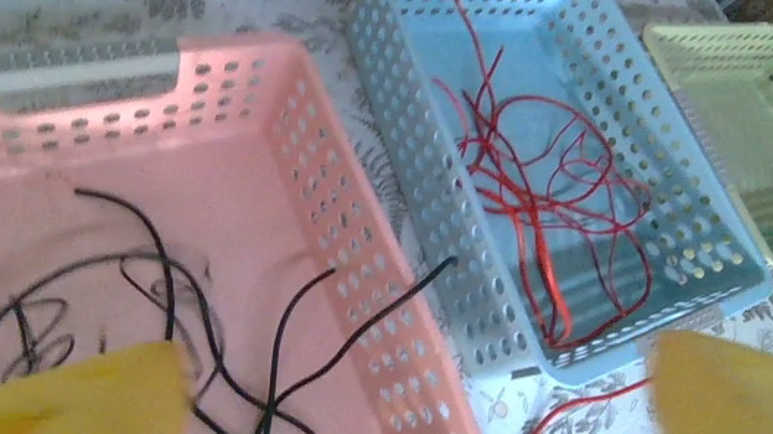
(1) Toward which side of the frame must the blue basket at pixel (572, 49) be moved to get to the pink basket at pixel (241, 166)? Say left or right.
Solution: left
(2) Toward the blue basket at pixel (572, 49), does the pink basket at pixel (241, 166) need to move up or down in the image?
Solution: up
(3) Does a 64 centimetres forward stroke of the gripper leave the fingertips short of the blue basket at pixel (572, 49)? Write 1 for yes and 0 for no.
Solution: 0
